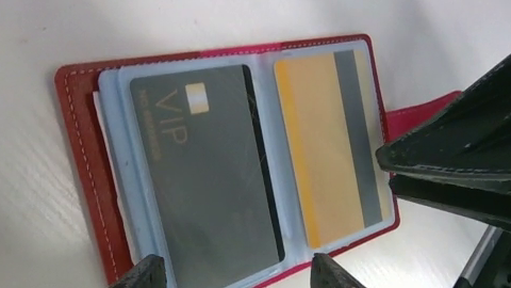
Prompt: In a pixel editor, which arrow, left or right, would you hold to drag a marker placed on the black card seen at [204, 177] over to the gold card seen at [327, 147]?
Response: Right

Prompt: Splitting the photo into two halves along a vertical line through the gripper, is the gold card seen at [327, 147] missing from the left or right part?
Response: Left

